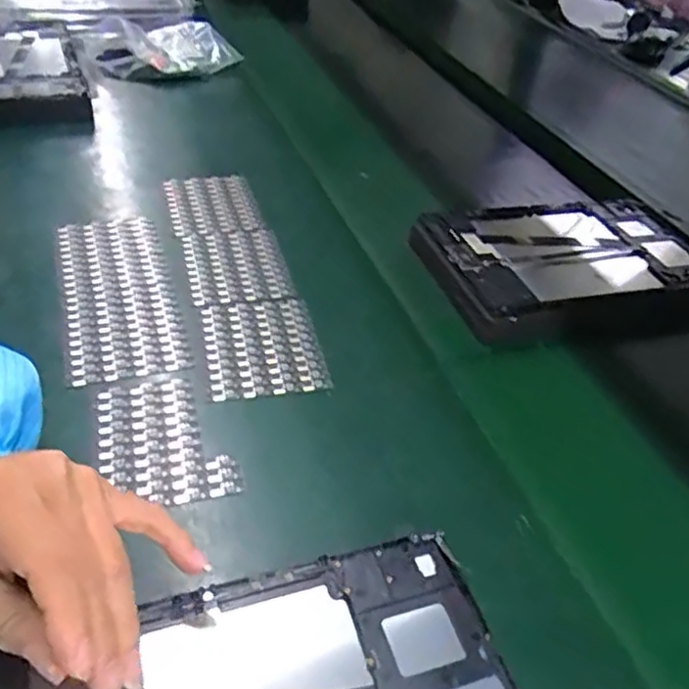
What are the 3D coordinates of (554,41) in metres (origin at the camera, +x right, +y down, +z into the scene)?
(0.395, -0.570, 1.269)

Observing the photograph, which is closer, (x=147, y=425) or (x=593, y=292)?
(x=147, y=425)

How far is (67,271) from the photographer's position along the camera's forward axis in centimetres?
53.3

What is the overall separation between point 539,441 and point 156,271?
0.317m

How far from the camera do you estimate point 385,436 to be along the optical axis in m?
0.440

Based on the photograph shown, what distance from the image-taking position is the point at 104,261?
21.40 inches

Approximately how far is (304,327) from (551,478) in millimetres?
200

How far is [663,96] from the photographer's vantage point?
1.060m

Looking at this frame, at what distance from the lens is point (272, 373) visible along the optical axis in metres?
0.461

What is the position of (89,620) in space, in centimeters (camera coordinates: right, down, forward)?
(-9.4, 10.2, 24.8)

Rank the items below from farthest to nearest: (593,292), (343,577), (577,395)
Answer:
(593,292) → (577,395) → (343,577)

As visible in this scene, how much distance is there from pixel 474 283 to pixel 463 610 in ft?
0.911

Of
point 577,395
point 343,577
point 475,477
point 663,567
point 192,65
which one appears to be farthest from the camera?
point 192,65

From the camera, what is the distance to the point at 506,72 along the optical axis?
1399 millimetres

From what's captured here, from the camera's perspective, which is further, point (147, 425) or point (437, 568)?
point (147, 425)

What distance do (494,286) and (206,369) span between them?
0.759 feet

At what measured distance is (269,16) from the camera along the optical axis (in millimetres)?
1197

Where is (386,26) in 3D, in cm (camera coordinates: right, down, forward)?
(7.4, -56.4, 119.8)

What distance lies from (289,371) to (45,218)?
37.1cm

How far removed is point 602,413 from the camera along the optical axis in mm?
467

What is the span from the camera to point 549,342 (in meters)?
0.507

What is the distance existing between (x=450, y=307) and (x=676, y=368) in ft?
0.680

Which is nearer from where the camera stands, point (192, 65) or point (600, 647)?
point (600, 647)
